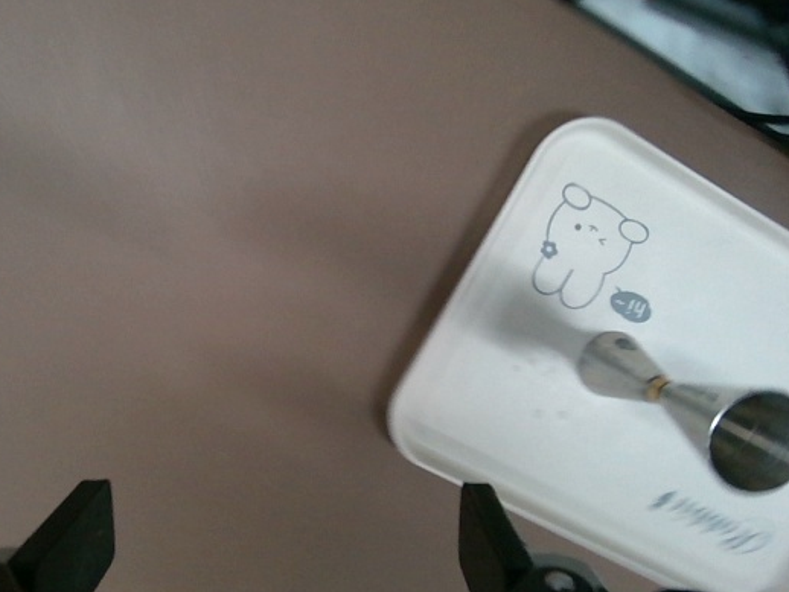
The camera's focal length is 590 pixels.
My fingers vs the jigger seen at (750, 429): how far apart, left to right, in cm? Right: 19.7 centimeters.
Give the along-axis distance from the fingertip plane to the jigger seen at (750, 429). [cm] About 9.2 centimeters.
